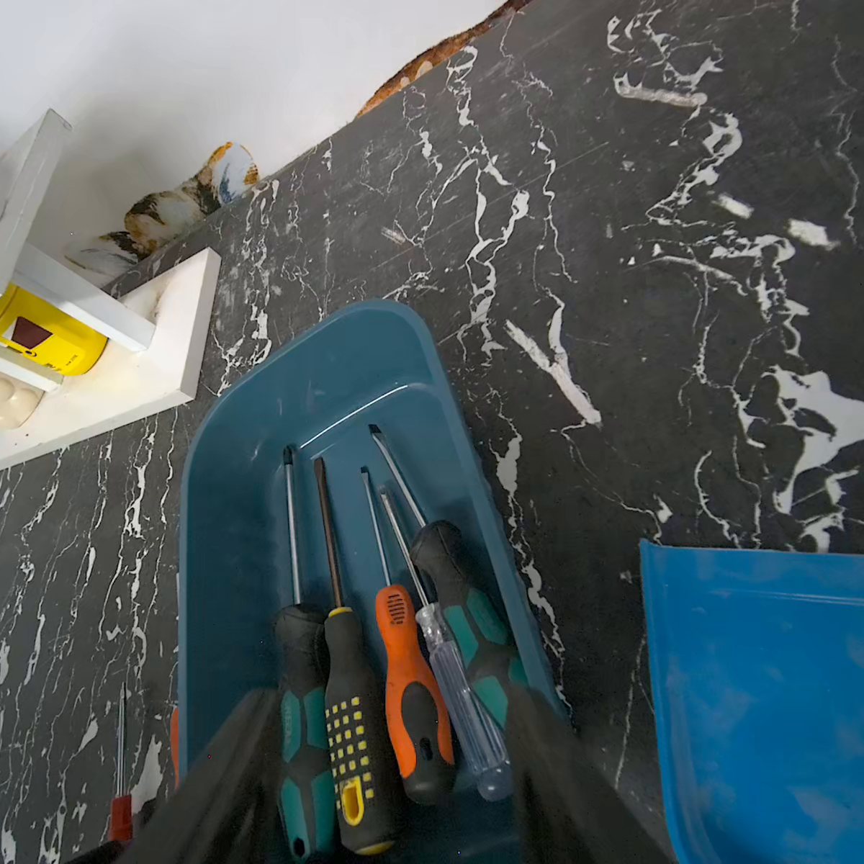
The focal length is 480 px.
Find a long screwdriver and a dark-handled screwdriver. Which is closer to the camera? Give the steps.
Long screwdriver: pixel (417, 712), depth ~ 20.7 cm
Dark-handled screwdriver: pixel (297, 649), depth ~ 25.4 cm
Depths: 20.7 < 25.4
Closer to the camera: long screwdriver
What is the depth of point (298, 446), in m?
0.335
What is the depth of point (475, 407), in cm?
28.0
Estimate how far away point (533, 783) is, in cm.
7.6
